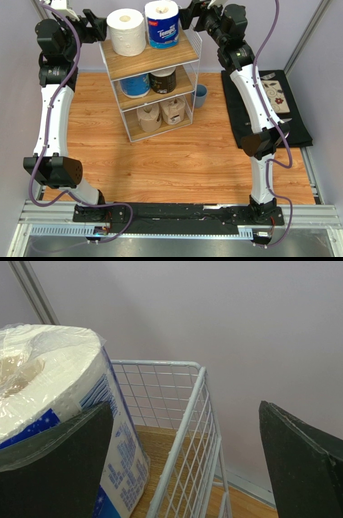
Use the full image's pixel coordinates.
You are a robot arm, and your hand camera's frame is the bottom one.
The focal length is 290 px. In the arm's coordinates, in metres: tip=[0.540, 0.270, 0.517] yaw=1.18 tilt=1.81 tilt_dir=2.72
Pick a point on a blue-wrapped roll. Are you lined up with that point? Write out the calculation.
Blue-wrapped roll: pixel (3, 388)
Going straight down, the gripper lands at: (188, 424)
Error right in the picture ≈ -0.079 m
Error up in the picture ≈ -0.008 m, ignoring height (the point only appears above the landing spot because of the viewpoint)
Picture right, in the arm's axes = (cos(yaw), sin(yaw)) = (cos(1.18), sin(1.18)) = (0.381, 0.925)
Picture up, in the arm's axes = (-sin(yaw), cos(yaw)) = (-0.925, 0.381)
Move = error right * picture right + error up * picture up = -0.079 * (0.381, 0.925) + (-0.008) * (-0.925, 0.381) = (-0.023, -0.076) m
Target = tip + move = (0.540, 0.270) + (-0.023, -0.076) = (0.517, 0.194) m
Length of the move = sqrt((-0.023)^2 + (-0.076)^2) = 0.079 m
Lined up (within 0.02 m)? 0.079 >= 0.02, so no
